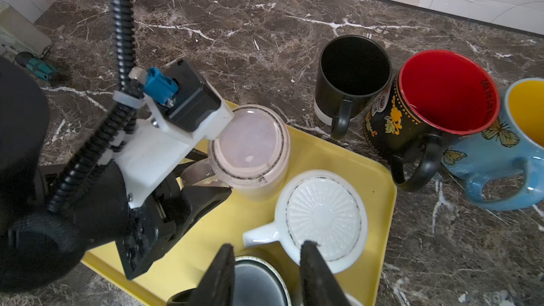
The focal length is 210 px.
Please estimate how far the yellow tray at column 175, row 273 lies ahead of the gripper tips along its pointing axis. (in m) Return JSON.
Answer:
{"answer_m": 0.107}
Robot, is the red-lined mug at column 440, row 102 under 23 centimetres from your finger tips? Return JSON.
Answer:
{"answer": false}
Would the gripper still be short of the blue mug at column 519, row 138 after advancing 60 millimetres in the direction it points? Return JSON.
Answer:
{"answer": true}
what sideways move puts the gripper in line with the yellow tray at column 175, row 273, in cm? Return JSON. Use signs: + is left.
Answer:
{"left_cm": 11.5}
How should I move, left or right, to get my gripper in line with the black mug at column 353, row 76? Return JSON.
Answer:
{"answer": "right"}
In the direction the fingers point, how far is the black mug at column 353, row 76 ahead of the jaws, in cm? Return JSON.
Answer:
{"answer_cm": 26.3}
